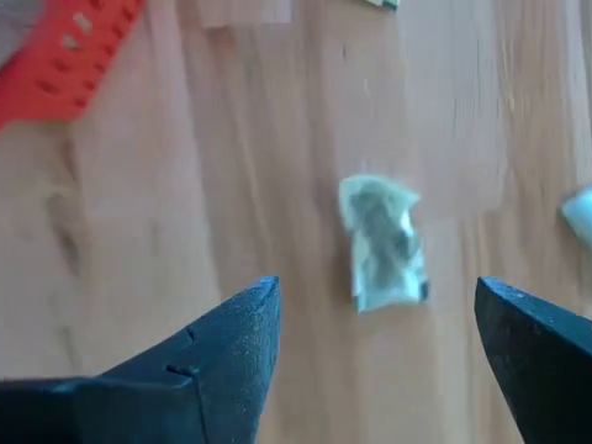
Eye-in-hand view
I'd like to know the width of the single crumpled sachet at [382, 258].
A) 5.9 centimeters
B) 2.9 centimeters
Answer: B
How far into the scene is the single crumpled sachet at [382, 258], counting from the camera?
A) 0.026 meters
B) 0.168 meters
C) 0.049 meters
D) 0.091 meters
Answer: B
